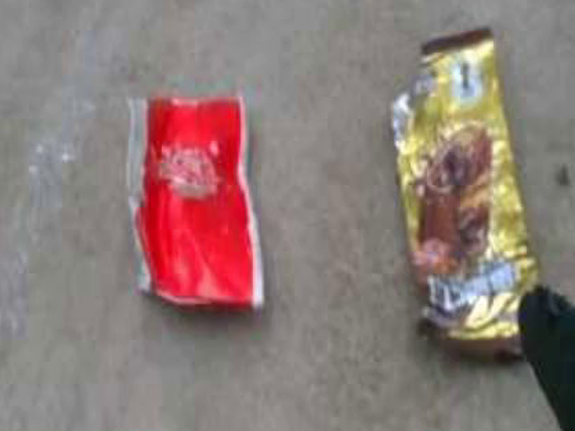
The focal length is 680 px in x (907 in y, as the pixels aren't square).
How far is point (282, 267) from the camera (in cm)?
46.6
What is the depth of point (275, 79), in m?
0.558
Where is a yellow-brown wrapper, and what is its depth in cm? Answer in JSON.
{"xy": [460, 196], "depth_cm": 44.4}
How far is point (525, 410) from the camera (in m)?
0.375
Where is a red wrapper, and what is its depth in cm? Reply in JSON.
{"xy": [198, 200], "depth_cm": 46.2}
